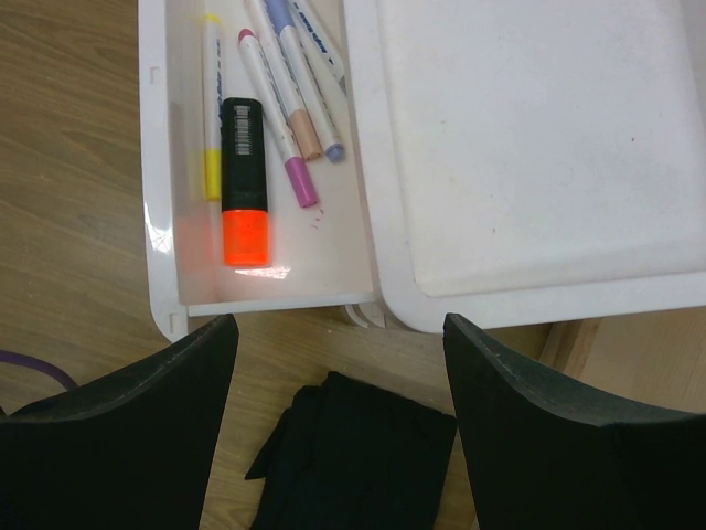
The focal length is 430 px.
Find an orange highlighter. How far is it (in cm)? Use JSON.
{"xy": [244, 182], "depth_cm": 26.0}
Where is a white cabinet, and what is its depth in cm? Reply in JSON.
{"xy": [530, 144], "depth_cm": 21.2}
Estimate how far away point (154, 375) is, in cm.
9.2
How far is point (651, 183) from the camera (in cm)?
21.5
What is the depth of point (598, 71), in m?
0.220
